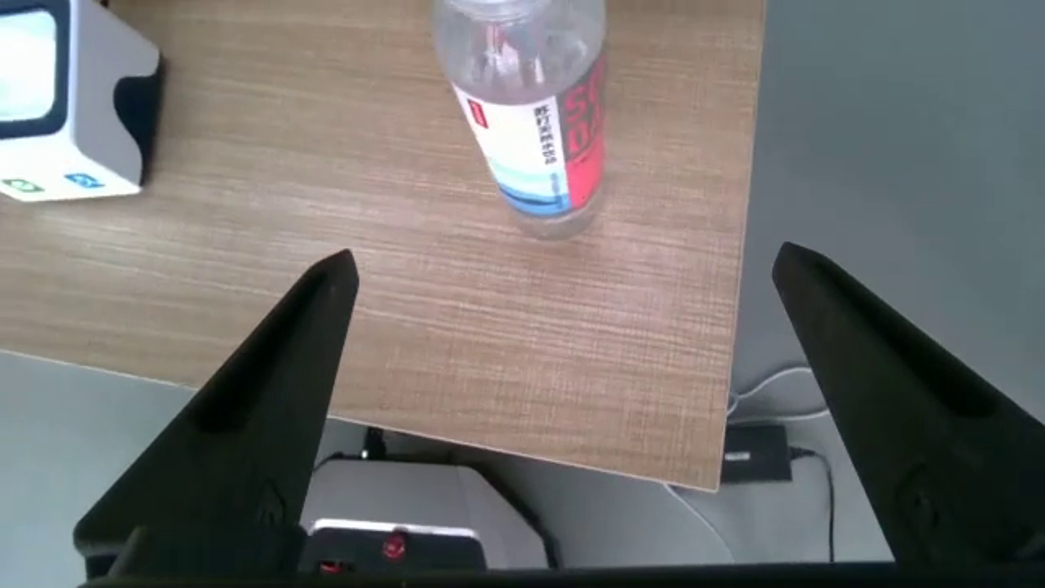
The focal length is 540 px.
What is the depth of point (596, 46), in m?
0.172
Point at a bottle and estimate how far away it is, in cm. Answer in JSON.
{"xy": [531, 115], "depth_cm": 18.4}
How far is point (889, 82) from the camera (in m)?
1.064
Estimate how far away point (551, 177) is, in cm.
23.1
